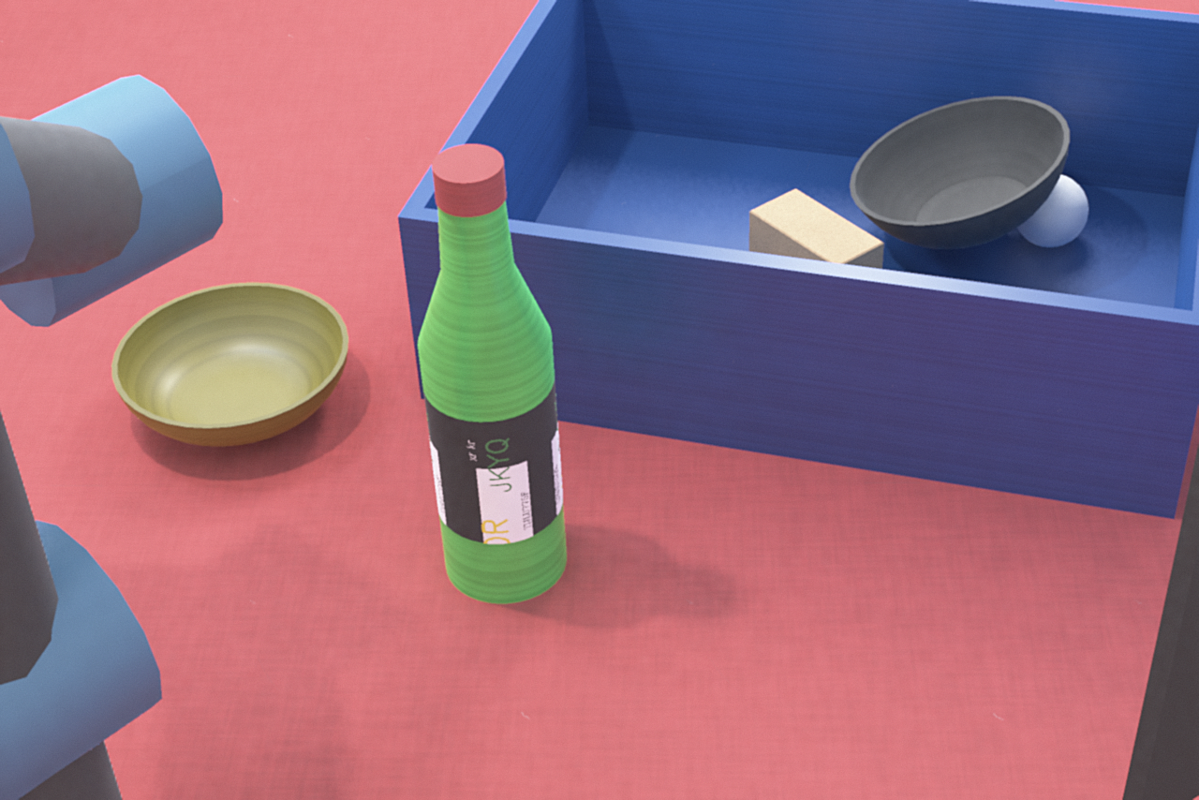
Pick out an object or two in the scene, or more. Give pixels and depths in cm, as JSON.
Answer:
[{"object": "bottle", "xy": [490, 394], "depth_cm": 83.2}]

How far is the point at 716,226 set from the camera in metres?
1.150

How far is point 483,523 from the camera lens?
0.882m

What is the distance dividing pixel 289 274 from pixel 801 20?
1.136 feet

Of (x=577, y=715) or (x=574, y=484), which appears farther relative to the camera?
(x=574, y=484)

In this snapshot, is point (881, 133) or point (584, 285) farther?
point (881, 133)

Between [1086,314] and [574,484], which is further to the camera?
[574,484]

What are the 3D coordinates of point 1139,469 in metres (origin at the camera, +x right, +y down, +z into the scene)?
(0.265, 0.034, 0.929)

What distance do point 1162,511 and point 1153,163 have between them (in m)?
0.292

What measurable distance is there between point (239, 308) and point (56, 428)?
12.0 cm

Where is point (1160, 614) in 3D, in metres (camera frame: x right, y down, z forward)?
(0.264, 0.101, 0.893)

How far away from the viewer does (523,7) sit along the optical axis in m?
1.382

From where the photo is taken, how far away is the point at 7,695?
60.5 cm

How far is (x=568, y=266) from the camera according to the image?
951mm

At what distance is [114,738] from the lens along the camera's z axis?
859 mm

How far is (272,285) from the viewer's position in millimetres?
1064

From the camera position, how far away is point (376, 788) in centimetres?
83.1

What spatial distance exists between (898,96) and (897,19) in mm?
53
